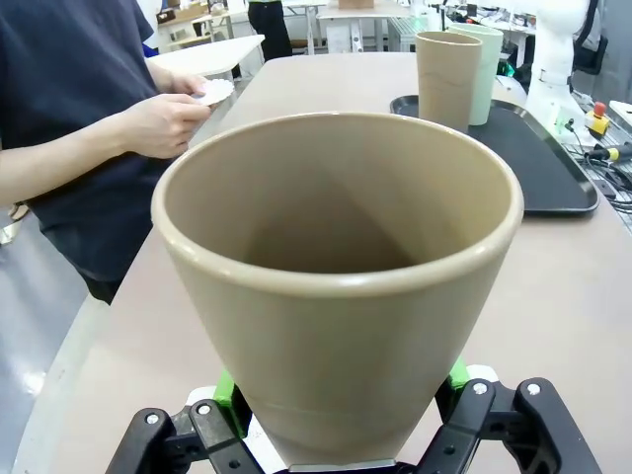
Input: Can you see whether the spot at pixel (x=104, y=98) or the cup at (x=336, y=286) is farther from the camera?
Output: The spot at pixel (x=104, y=98) is the more distant one.
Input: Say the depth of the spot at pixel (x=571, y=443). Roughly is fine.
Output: 61 mm or so.
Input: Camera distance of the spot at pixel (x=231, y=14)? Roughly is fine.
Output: The camera is 2931 mm from the spot at pixel (x=231, y=14).
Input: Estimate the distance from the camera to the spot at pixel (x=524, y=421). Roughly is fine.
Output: Looks like 80 mm.
